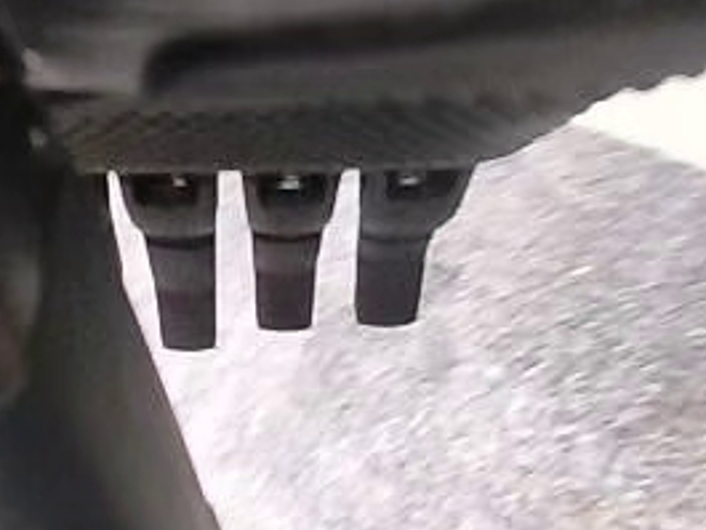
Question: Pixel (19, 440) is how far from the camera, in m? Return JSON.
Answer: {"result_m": 0.053}

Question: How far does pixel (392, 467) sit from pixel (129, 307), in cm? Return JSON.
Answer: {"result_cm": 45.7}

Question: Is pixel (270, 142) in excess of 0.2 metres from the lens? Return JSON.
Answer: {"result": false}

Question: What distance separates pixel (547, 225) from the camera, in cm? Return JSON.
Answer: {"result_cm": 51.0}

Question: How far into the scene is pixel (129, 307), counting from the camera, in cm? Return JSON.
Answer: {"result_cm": 6.9}

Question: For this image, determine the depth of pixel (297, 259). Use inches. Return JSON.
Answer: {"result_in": 6.3}

